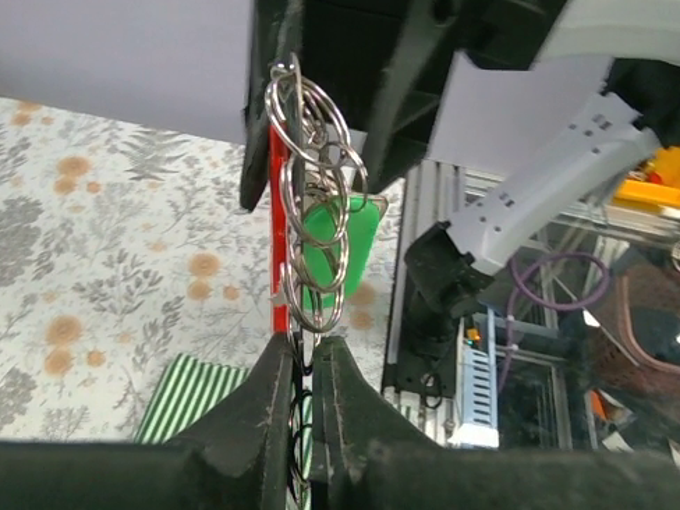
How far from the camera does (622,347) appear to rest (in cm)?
70.5

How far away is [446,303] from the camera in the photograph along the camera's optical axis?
0.57 metres

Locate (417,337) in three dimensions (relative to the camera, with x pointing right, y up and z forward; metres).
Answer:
(0.092, -0.099, 0.649)

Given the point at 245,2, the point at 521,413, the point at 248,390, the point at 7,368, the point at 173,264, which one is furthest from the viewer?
the point at 245,2

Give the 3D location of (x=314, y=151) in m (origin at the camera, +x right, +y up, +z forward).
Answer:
(-0.006, 0.023, 0.122)

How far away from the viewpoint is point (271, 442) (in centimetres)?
7.4

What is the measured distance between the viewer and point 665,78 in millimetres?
455

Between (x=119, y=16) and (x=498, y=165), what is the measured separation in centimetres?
61.7

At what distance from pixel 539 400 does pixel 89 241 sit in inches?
23.21

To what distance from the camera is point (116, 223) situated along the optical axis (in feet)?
2.34

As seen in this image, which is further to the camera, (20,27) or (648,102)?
(20,27)

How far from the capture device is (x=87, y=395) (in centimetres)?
55.5

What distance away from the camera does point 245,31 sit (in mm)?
771

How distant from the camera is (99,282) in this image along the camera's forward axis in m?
0.65

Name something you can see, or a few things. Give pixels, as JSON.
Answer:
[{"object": "green tag", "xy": [358, 243]}]

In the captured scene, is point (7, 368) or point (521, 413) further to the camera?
point (521, 413)

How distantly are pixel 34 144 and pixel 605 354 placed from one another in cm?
84.8

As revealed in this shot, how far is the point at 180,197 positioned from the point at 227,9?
10.50 inches
